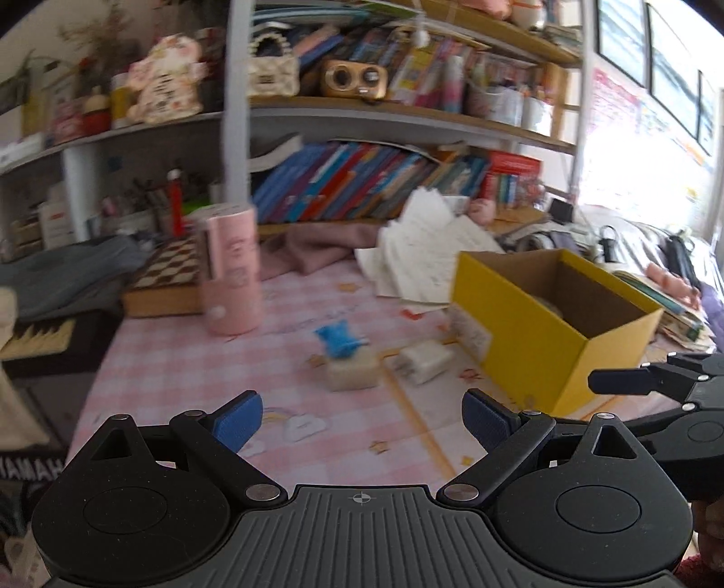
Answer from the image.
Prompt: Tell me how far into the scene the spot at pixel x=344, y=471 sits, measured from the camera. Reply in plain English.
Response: Measured from the camera, the spot at pixel x=344, y=471 is 271 millimeters away.

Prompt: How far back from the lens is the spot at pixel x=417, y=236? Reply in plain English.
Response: In this image, the depth of the spot at pixel x=417, y=236 is roughly 716 millimeters.

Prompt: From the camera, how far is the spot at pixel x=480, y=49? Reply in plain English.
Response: Looking through the camera, the spot at pixel x=480, y=49 is about 653 millimeters away.

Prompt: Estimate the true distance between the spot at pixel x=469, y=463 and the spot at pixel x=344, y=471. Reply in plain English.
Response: The 3D distance between the spot at pixel x=469, y=463 and the spot at pixel x=344, y=471 comes to 116 millimeters.

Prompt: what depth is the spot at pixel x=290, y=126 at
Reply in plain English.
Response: Along the camera's viewing axis, the spot at pixel x=290, y=126 is 800 millimeters out.

